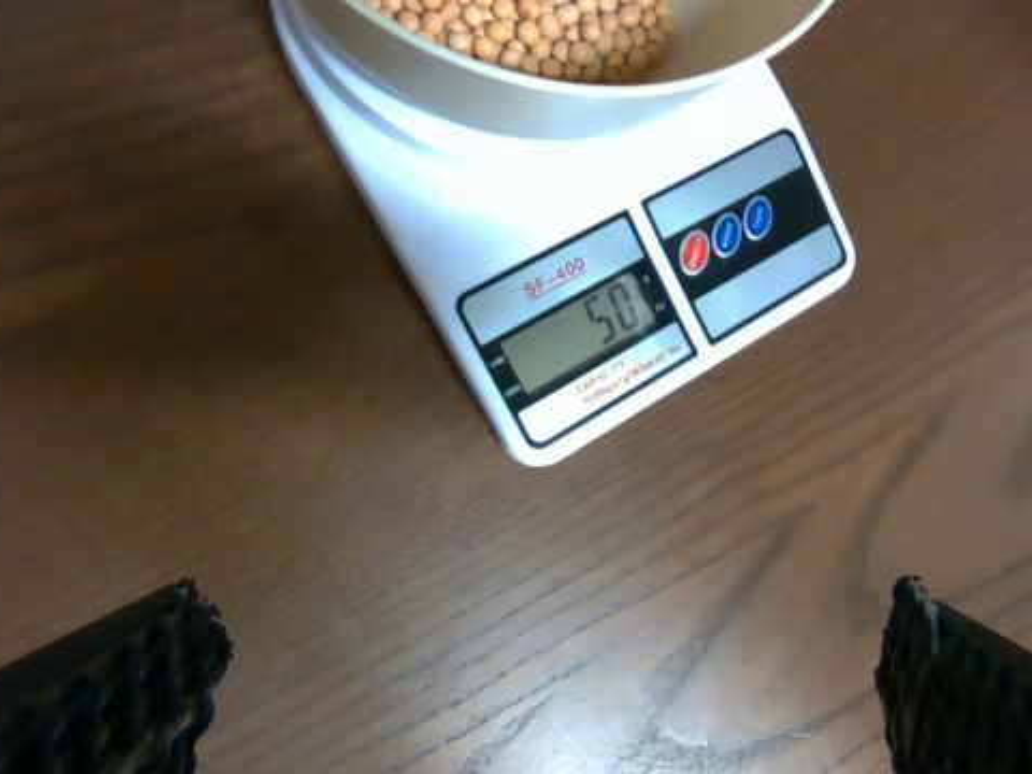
Q1. 0.032 m wide hole, the display pass or not
(yes/no)
A1. Yes.

Q2. How long is the display, measured along its longest visible side in metres? Tell me briefly.
A2. Roughly 0.051 m at its longest.

Q3. If I drew a straight line from the display located at x=607, y=319 to the scale located at x=611, y=254, how long would it be in metres? Tell me briefly.
A3. Best guess: 0.022 m.

